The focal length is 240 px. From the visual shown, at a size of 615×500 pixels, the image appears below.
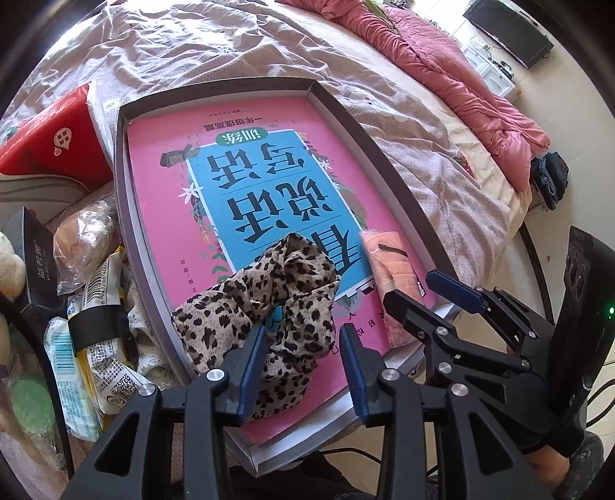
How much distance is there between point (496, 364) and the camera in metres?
0.088

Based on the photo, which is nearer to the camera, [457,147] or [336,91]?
[336,91]

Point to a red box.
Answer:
[50,139]

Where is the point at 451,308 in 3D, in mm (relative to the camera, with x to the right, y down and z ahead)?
(136, 37, 188)

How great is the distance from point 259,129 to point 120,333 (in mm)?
209

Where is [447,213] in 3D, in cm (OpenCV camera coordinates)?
(18.6, -7.3, 26.4)

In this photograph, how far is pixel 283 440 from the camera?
0.393ft

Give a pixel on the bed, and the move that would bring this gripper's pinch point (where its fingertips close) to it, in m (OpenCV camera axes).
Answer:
[404,127], offset (0.149, -0.248, 0.156)

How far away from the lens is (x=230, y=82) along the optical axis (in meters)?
0.177

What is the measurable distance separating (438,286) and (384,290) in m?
0.056

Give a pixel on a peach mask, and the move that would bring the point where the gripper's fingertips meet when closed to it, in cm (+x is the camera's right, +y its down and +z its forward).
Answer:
[388, 269], offset (6.5, -3.4, 4.5)

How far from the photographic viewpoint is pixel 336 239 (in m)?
0.189

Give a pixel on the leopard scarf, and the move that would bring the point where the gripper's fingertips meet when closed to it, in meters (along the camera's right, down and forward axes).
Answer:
(269,300), offset (-0.020, -0.017, 0.000)

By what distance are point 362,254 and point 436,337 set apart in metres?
0.100

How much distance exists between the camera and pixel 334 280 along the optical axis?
0.471 feet

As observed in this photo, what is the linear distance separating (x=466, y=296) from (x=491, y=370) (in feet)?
0.265

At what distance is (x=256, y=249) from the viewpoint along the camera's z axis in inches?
6.46

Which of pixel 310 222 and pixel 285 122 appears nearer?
pixel 310 222

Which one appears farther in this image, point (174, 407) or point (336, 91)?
point (336, 91)

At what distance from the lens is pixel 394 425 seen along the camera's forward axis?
5.4 centimetres

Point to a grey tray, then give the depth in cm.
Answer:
[123, 215], 11.1 cm

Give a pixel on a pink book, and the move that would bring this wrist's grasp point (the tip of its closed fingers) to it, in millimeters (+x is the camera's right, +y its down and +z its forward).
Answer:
[162, 215], offset (-104, -73, 15)

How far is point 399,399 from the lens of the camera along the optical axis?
63 mm
